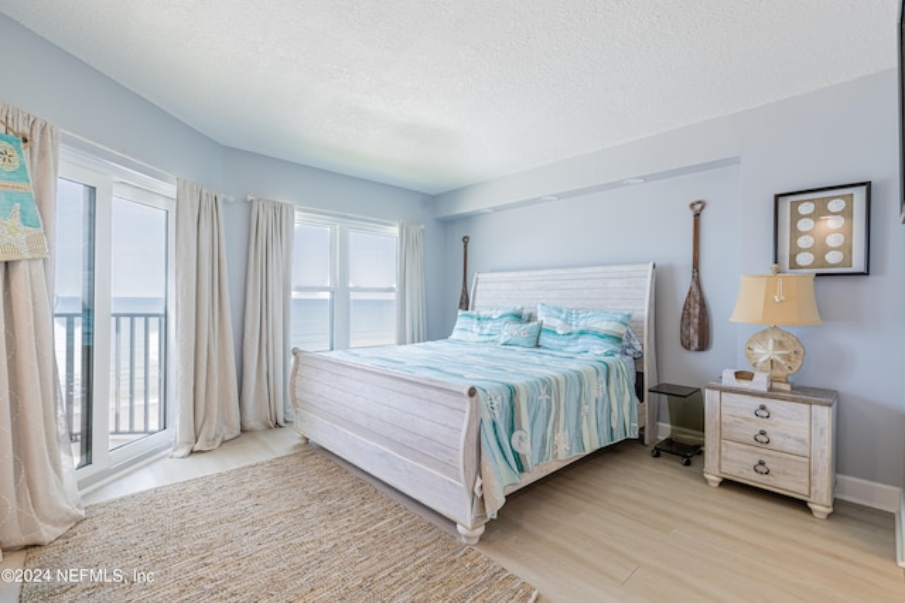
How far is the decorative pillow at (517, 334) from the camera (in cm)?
386.7
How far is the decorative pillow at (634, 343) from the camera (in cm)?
346.3
